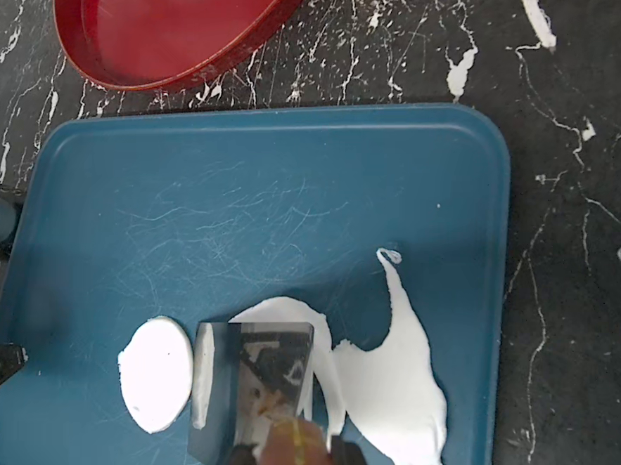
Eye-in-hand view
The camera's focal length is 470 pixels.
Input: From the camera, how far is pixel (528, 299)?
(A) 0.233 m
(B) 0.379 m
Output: A
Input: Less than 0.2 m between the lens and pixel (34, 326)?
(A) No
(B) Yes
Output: A
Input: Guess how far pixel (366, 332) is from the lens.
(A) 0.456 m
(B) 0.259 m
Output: B
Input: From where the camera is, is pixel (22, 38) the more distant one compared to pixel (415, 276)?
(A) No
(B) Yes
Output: B
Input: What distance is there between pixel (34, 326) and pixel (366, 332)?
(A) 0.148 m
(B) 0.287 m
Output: B
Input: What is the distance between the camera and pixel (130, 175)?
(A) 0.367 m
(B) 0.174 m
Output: A
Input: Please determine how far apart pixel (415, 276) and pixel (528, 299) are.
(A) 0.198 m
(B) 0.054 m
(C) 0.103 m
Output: B
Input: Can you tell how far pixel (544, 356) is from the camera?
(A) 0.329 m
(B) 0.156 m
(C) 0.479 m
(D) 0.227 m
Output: D
